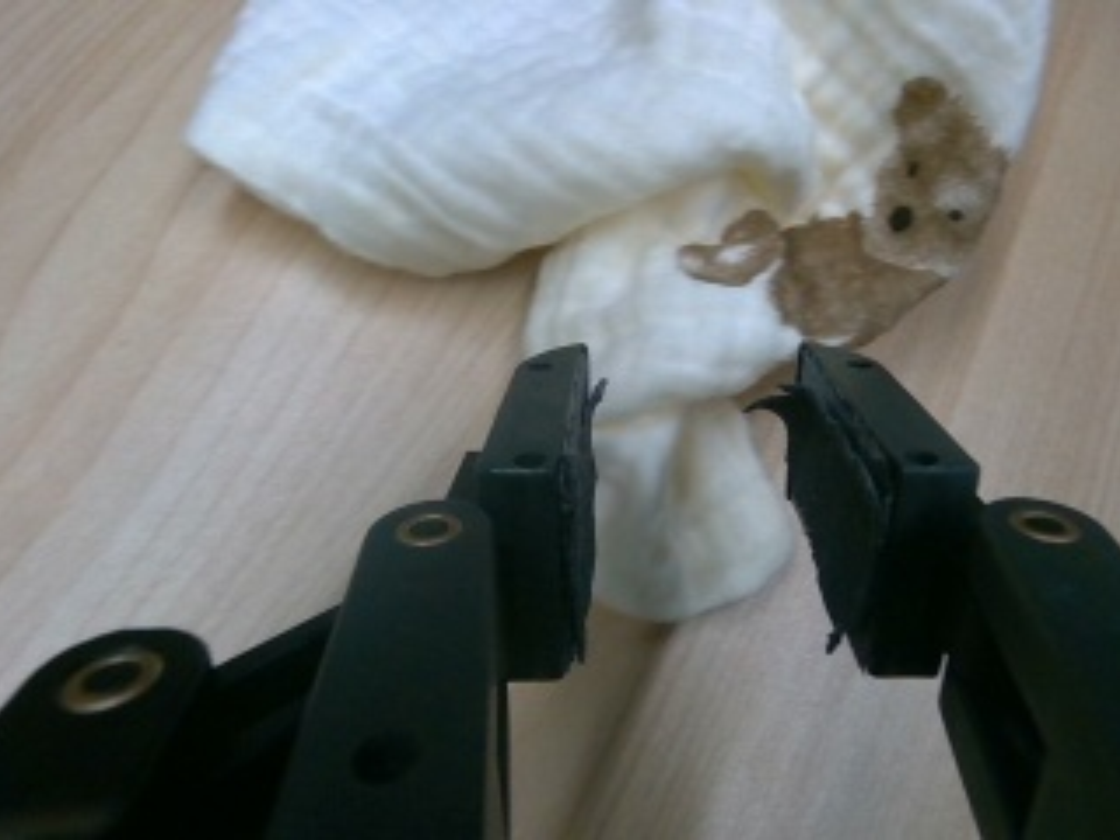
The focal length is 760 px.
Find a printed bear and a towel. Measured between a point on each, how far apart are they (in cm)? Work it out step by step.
Printed bear: at (855, 267), depth ≈ 13.4 cm
Towel: at (747, 152), depth ≈ 12.9 cm
Offset across the image ≈ 2.7 cm
Depth offset = 13.4 − 12.9 = 0.5 cm
Distance = √(offset across the image² + depth offset²) = √(2.7² + 0.5²) = 2.7 cm
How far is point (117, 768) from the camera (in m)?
0.050
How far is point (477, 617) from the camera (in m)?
0.062
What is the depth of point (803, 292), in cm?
13.2
